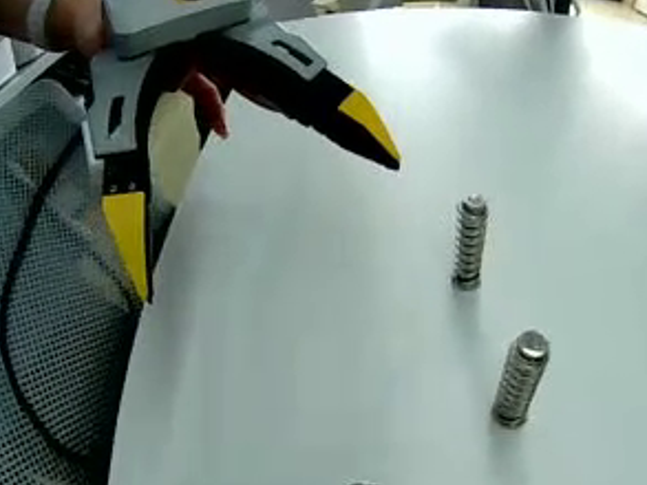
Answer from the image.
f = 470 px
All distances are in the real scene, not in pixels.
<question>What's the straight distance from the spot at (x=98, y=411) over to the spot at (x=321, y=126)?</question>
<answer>about 21.6 cm</answer>
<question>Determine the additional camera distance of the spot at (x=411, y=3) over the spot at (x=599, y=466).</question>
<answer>about 338.9 cm</answer>
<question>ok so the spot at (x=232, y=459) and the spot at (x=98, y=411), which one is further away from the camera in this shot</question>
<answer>the spot at (x=98, y=411)</answer>
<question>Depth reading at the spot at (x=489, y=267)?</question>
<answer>about 26.2 cm</answer>
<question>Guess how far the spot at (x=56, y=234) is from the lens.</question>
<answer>about 29.2 cm</answer>
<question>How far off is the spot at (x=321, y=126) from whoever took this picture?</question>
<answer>about 26.0 cm</answer>
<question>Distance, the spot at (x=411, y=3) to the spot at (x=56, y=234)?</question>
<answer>about 392.8 cm</answer>
